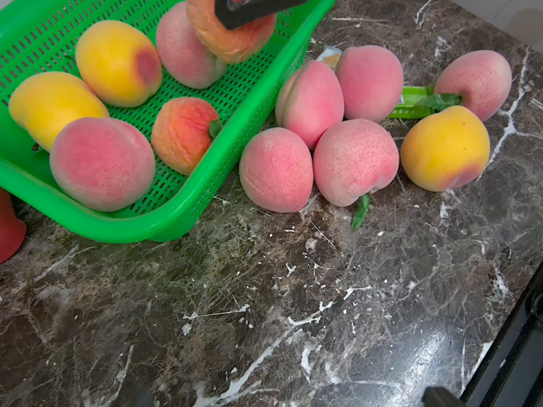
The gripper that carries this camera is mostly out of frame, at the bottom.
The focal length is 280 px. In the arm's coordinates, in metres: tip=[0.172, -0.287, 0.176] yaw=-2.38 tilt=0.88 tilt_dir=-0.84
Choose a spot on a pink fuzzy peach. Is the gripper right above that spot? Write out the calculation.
Pink fuzzy peach: at (357, 150)
Where the gripper would land: (279, 381)
Gap right in the picture ≈ 0.070 m
Gap up in the picture ≈ 0.183 m
Picture right, in the arm's axes = (cos(yaw), sin(yaw)) = (cos(-2.38), sin(-2.38)) = (-0.724, -0.690)
Picture up, in the arm's axes = (-sin(yaw), cos(yaw)) = (0.690, -0.724)
Move = gap right · picture right + gap up · picture up = 0.070 · (-0.724, -0.690) + 0.183 · (0.690, -0.724) = (0.076, -0.181) m
Goal = tip + move = (0.172, -0.287) + (0.076, -0.181) = (0.248, -0.468) m
Length of the move = √(0.076² + (-0.181)²) = 0.196 m
Lined up (within 0.02 m)? 0.196 ≥ 0.02, so no
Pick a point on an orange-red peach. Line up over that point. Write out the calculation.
Orange-red peach: at (179, 138)
Where the gripper would land: (279, 381)
Gap right in the picture ≈ -0.098 m
Gap up in the picture ≈ 0.197 m
Picture right, in the arm's axes = (cos(yaw), sin(yaw)) = (cos(-2.38), sin(-2.38)) = (-0.724, -0.690)
Picture up, in the arm's axes = (-sin(yaw), cos(yaw)) = (0.690, -0.724)
Move = gap right · picture right + gap up · picture up = -0.098 · (-0.724, -0.690) + 0.197 · (0.690, -0.724) = (0.207, -0.075) m
Goal = tip + move = (0.172, -0.287) + (0.207, -0.075) = (0.379, -0.362) m
Length of the move = √(0.207² + (-0.075)²) = 0.220 m
Lined up before the move (within 0.02 m)? 0.220 ≥ 0.02, so no
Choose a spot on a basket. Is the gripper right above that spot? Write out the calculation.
Basket: at (23, 42)
Where the gripper would land: (279, 381)
Gap right in the picture ≈ -0.259 m
Gap up in the picture ≈ 0.288 m
Picture right, in the arm's axes = (cos(yaw), sin(yaw)) = (cos(-2.38), sin(-2.38)) = (-0.724, -0.690)
Picture up, in the arm's axes = (-sin(yaw), cos(yaw)) = (0.690, -0.724)
Move = gap right · picture right + gap up · picture up = -0.259 · (-0.724, -0.690) + 0.288 · (0.690, -0.724) = (0.386, -0.030) m
Goal = tip + move = (0.172, -0.287) + (0.386, -0.030) = (0.558, -0.317) m
Length of the move = √(0.386² + (-0.030)²) = 0.387 m
Lined up (within 0.02 m)? 0.387 ≥ 0.02, so no
